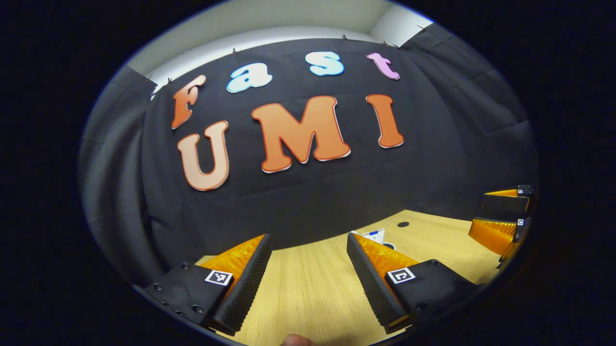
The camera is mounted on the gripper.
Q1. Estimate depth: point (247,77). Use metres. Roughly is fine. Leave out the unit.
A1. 0.40

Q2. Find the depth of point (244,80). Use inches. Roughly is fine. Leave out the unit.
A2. 16

